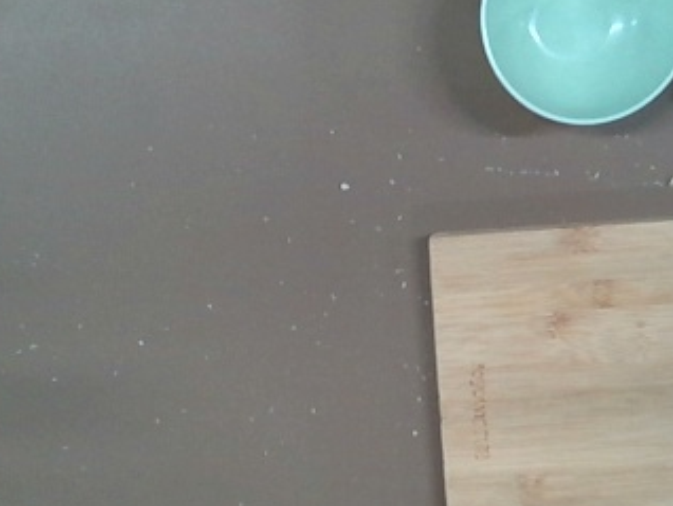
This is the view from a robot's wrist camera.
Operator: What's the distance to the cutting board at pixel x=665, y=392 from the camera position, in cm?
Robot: Approximately 52.4 cm
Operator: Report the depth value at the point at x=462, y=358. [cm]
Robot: Approximately 53.5 cm
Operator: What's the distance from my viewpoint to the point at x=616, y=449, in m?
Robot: Approximately 0.535 m
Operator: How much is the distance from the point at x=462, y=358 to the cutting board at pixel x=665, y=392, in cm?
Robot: Approximately 13.7 cm
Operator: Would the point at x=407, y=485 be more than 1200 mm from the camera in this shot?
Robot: No
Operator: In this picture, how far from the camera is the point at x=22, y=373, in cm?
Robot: Approximately 58.9 cm
